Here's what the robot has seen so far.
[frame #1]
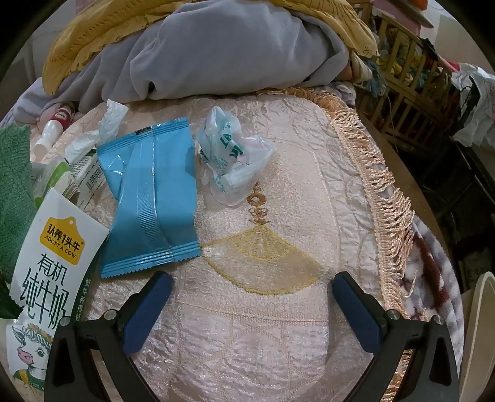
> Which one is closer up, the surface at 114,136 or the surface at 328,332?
The surface at 328,332
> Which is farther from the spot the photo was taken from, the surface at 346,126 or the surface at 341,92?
The surface at 341,92
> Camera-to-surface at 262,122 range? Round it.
16 centimeters
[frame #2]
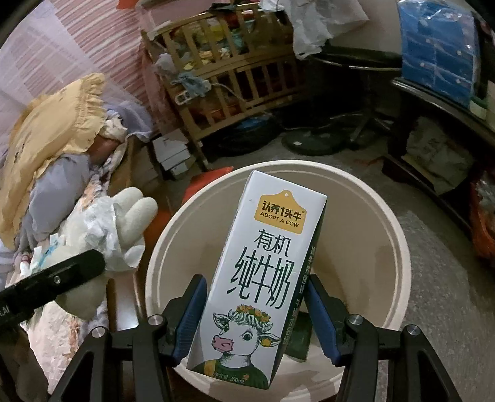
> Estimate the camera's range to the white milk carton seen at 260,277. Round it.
10 centimeters
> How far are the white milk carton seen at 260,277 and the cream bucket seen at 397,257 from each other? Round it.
13 centimeters
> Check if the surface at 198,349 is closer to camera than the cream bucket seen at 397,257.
Yes
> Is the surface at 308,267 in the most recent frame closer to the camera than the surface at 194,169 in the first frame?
Yes
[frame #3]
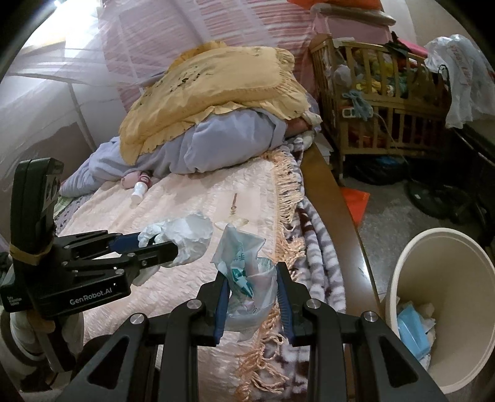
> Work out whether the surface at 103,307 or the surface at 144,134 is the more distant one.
The surface at 144,134
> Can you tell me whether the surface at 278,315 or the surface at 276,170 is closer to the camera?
The surface at 278,315
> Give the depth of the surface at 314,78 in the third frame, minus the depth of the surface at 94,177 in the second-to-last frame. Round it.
64 centimeters
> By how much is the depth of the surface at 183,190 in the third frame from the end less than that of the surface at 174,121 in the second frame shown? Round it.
123 centimeters
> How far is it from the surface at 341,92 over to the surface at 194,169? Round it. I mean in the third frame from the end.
25 centimeters
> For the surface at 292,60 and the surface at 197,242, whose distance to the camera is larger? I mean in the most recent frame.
The surface at 292,60
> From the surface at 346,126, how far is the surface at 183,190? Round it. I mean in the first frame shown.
17 centimeters
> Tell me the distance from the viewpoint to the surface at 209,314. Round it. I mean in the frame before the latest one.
9 centimeters
